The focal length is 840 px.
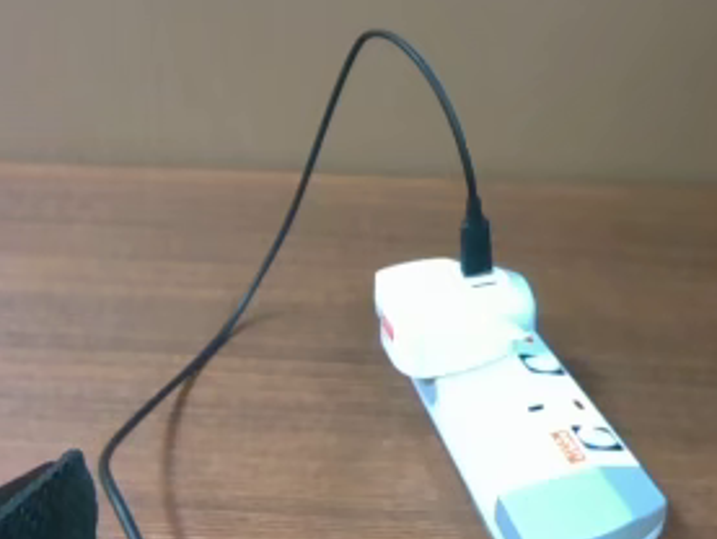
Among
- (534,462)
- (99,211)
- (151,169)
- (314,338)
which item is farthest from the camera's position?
(151,169)

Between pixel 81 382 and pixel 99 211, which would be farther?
pixel 99 211

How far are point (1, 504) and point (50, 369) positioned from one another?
0.375 metres

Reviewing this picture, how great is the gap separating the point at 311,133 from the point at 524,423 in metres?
0.348

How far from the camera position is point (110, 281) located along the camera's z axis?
1.701 ft

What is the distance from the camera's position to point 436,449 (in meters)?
0.378

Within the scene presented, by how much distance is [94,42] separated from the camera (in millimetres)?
624

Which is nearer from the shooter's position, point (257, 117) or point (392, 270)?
point (392, 270)

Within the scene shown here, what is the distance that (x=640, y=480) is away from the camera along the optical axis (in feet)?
1.048

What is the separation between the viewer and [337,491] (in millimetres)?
361

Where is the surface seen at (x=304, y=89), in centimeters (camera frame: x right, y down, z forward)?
(-3.8, -13.2, 62.0)

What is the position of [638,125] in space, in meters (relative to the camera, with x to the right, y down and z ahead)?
(0.209, -0.107, 0.600)

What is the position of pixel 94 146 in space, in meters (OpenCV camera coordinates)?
(-0.195, -0.094, 0.666)

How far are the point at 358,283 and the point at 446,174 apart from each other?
0.169 meters

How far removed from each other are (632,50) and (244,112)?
11.36 inches

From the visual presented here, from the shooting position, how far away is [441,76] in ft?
1.973

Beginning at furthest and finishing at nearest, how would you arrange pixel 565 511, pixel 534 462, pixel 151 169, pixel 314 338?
pixel 151 169 > pixel 314 338 > pixel 534 462 > pixel 565 511

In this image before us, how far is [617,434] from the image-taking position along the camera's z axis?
37.9 centimetres

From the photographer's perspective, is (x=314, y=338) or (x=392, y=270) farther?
(x=314, y=338)

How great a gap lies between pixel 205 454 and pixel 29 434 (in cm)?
8.0

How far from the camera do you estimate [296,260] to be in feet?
1.747

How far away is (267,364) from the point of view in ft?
1.442

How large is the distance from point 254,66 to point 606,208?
0.274 m
